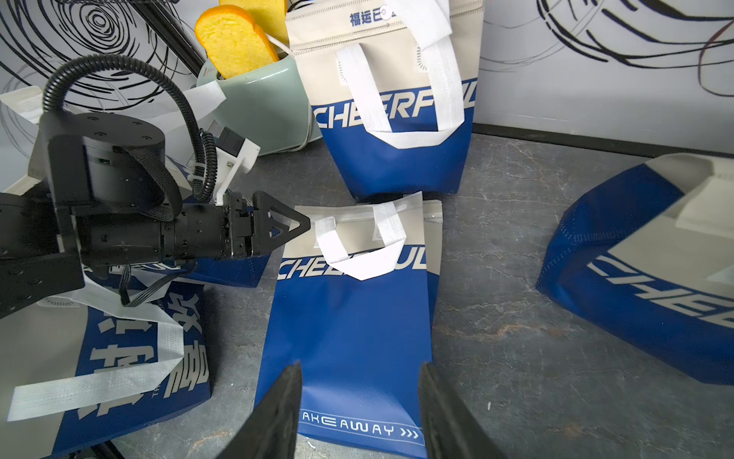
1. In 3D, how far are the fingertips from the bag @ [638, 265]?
roughly 215 mm
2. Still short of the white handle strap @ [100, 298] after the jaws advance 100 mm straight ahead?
yes
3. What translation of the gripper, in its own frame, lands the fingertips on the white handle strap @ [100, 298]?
300 mm to the left, 112 mm down and 165 mm forward
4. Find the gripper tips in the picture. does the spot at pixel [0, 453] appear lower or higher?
lower
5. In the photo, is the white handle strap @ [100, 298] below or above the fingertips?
above
